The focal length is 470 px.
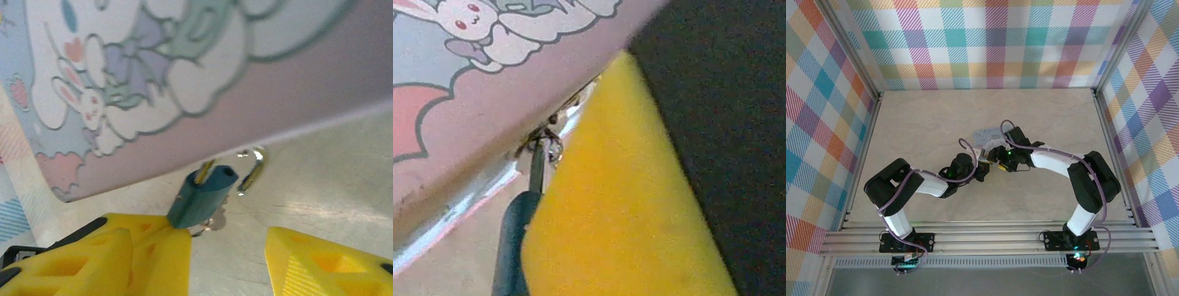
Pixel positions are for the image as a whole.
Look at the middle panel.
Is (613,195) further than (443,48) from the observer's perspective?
No

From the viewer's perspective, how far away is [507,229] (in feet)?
0.322

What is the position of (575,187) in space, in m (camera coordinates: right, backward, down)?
(-0.002, -0.057, 0.005)

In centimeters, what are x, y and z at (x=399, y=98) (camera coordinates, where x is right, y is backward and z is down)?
(-3.0, -7.0, -0.8)

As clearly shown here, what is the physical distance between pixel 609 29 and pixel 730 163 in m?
0.073

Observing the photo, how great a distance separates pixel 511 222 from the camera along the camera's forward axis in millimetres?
98

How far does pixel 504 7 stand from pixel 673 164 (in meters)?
0.062

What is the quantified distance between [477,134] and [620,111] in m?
0.033

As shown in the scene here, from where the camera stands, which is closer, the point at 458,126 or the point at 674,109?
the point at 674,109

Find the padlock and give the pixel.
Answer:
(515, 246)

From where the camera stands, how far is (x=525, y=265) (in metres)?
0.069

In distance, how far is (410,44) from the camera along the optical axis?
0.077 m

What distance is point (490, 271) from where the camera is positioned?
142 millimetres

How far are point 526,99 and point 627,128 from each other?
1.53 inches

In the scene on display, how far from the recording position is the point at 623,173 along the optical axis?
0.049 m

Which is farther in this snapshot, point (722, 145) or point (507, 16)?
point (507, 16)

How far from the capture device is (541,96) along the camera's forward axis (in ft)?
0.284

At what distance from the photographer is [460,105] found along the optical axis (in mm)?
76
